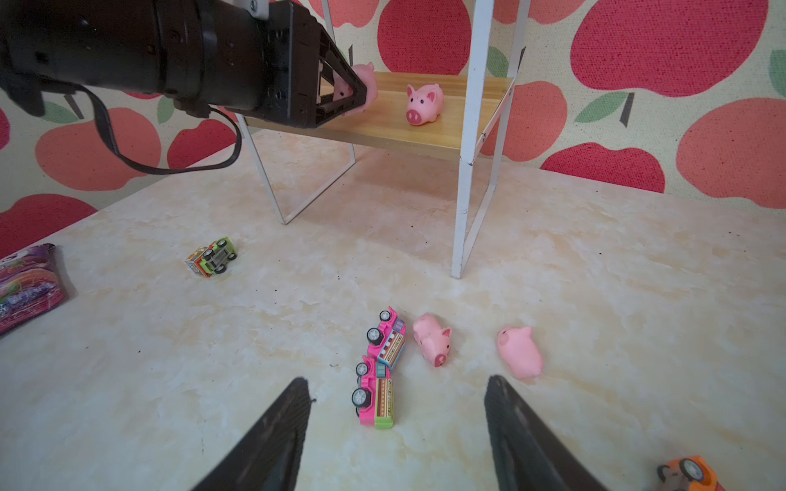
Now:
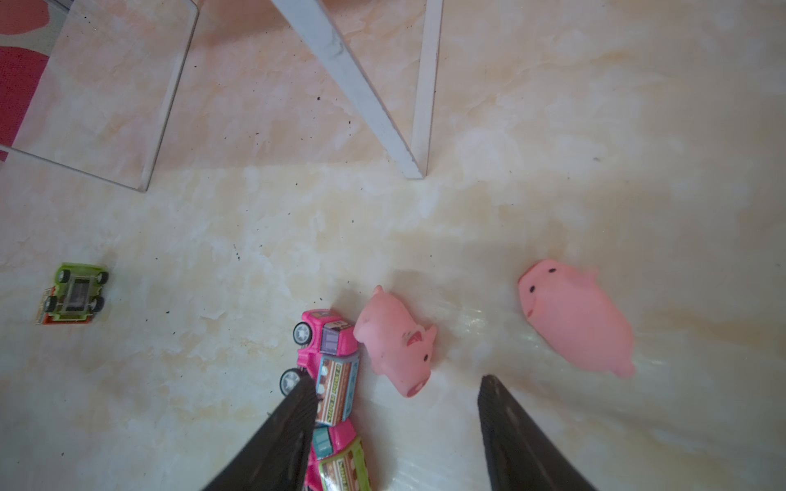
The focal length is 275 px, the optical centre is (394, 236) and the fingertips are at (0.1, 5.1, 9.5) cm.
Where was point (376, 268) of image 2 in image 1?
[423, 310]
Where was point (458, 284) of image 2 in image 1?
[466, 331]
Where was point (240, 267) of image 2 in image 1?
[338, 283]
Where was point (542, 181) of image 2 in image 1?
[515, 300]
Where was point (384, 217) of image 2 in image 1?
[433, 289]
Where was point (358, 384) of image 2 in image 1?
[399, 361]
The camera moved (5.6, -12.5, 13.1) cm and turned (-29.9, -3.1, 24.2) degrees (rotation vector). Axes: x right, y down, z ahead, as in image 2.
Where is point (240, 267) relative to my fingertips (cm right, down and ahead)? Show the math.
In image 1: (338, 283)
Lens distortion: small
Corrected for the turn = (338, 283) rotated by (29.9, 3.1, -24.2) degrees = (346, 156)
Disparity in y = 156 - 267 = -111 px
Pixels from centre = 156 - 236 = -80 px
Depth = (focal length * move down - pixels from centre * move ahead) / disparity = (275 * (-12.5) - (-80) * 13.1) / (-111) = (-3437.5 - (-1048)) / (-111) = -2389.5 / (-111) = 21.5 cm
Right of the camera ≈ -12.1 cm
Down from the camera ≈ 2.2 cm
From the fingertips = (right, down, depth) - fingertips = (-12.1, 2.2, 21.5) - (0.1, 5.1, 9.5) = (-12.2, -2.9, 12.0) cm
Would the fingertips close on that exact spot? no
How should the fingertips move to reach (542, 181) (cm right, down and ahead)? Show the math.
In image 1: (515, 300)
Lens distortion: small, but non-square pixels can throw off triangulation
Depth by eye ≈ 15.0 cm
Right of the camera ≈ 8.1 cm
Down from the camera ≈ -2.8 cm
From the fingertips = (right, down, depth) - fingertips = (8.1, -2.8, 15.0) - (0.1, 5.1, 9.5) = (8.0, -7.9, 5.5) cm
Would the fingertips close on that exact spot? no
